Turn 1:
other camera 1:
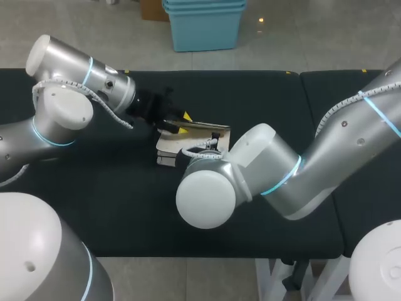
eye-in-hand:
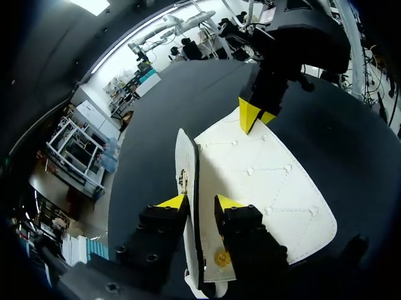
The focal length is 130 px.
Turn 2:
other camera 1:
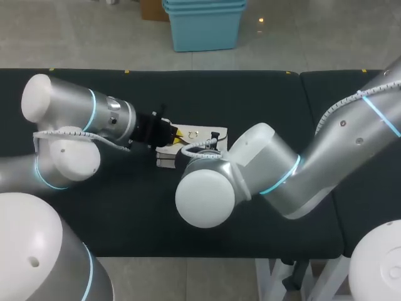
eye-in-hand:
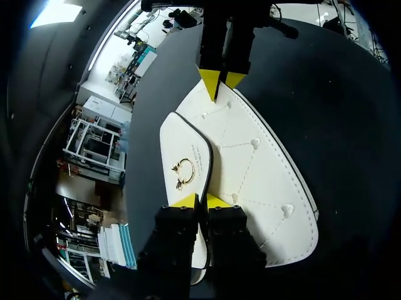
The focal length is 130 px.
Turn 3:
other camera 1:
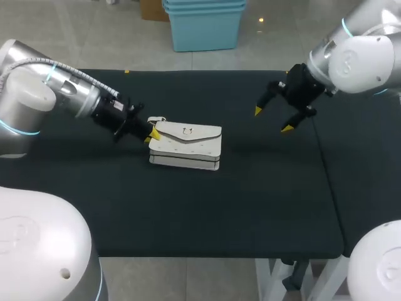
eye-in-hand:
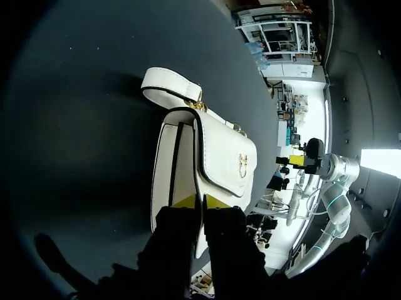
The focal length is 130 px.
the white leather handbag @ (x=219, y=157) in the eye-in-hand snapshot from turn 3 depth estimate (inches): 5.1
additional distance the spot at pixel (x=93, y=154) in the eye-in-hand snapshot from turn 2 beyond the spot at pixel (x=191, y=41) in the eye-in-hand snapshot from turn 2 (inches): 79.1
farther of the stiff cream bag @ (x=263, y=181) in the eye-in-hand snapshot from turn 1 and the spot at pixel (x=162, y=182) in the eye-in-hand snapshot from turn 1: spot at pixel (x=162, y=182) in the eye-in-hand snapshot from turn 1
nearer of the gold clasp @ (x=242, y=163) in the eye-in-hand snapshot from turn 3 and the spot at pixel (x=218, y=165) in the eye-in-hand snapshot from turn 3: spot at pixel (x=218, y=165) in the eye-in-hand snapshot from turn 3
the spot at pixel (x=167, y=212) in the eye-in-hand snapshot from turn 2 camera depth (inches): 3.1
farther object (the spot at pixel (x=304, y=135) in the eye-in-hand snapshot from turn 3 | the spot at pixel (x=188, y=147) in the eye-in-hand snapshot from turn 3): spot at pixel (x=304, y=135) in the eye-in-hand snapshot from turn 3
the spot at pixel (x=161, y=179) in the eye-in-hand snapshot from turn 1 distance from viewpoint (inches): 10.7
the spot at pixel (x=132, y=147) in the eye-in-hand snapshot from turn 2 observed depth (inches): 19.2
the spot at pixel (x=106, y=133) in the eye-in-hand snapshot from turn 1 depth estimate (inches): 144.7
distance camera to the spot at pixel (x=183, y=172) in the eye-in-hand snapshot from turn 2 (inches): 5.2
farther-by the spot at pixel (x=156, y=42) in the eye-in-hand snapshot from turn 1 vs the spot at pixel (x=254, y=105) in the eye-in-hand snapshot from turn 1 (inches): 59.5
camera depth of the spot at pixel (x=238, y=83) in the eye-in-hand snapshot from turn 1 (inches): 13.5
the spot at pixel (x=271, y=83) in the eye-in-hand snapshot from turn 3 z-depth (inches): 174.1
